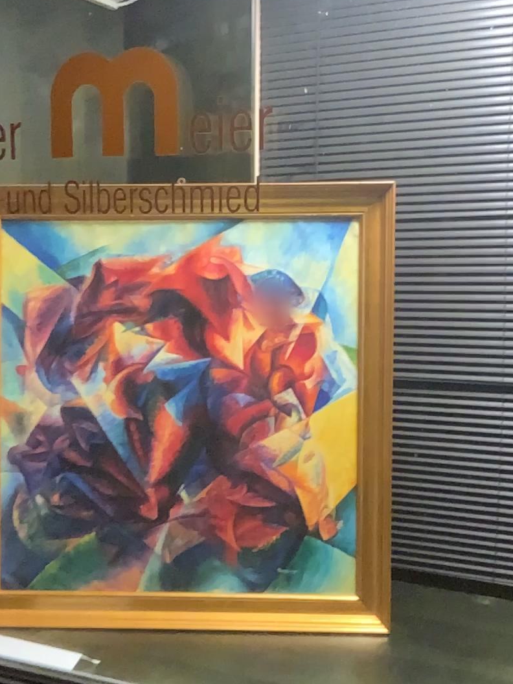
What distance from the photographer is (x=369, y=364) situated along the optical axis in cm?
156

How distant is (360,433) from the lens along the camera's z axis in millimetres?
1591

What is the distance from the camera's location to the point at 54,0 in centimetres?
236

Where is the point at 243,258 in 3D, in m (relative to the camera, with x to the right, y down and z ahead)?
(-0.02, -0.15, 1.82)

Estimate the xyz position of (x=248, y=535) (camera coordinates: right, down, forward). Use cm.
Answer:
(-2, 40, 214)

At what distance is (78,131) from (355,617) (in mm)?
1093

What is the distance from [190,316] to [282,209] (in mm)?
530

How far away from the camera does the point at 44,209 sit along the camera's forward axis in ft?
6.60

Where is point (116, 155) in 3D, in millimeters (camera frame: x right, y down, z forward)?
(-293, -391, 2195)

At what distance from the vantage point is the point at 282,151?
90.4 inches

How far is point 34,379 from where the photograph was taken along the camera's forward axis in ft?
7.10

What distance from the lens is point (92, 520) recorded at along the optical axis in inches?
85.1

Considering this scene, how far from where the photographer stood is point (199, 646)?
193 centimetres

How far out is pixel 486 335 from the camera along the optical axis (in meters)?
1.41
